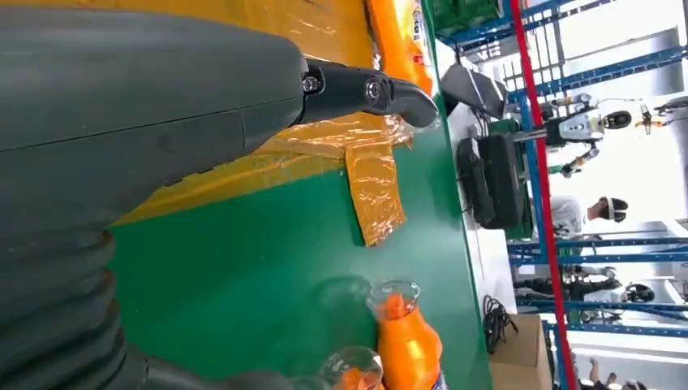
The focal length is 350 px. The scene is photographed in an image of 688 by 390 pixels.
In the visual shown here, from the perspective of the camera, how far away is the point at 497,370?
78.4cm

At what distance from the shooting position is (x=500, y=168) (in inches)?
34.44

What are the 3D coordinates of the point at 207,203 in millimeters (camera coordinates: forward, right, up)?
(244, -100, -5)

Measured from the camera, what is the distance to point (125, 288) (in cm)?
19.4

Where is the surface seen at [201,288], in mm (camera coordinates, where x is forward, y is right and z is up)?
(233, -100, -62)

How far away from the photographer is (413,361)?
0.35 meters

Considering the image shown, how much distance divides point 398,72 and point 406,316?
11.89 inches

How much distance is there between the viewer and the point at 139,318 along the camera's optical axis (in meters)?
0.20

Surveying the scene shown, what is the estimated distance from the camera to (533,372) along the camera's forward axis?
29.63 inches

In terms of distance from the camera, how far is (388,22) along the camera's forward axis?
17.42 inches

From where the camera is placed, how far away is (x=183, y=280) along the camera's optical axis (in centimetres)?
22.4

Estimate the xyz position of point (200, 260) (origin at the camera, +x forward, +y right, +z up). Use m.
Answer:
(0.236, -0.101, -0.043)

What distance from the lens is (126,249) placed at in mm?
197
